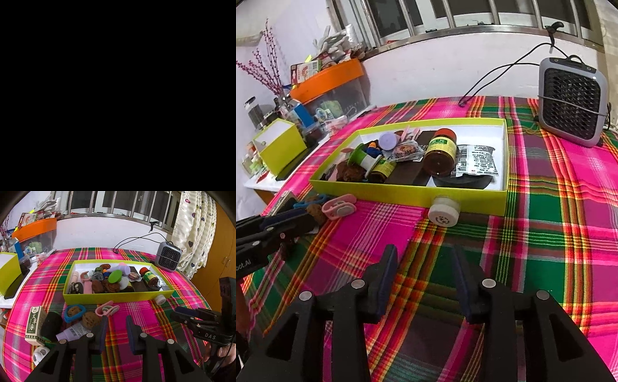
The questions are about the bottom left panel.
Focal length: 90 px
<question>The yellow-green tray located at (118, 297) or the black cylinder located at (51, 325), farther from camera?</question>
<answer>The yellow-green tray.</answer>
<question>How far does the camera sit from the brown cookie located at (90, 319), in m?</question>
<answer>0.135 meters.</answer>
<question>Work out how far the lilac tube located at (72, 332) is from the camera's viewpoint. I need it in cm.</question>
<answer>12.0 centimeters.</answer>
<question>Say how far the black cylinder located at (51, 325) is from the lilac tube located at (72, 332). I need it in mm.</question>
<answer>39 millimeters.</answer>
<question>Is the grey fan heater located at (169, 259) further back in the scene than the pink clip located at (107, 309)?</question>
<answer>Yes.</answer>
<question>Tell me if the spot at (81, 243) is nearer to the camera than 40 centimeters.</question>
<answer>No.</answer>
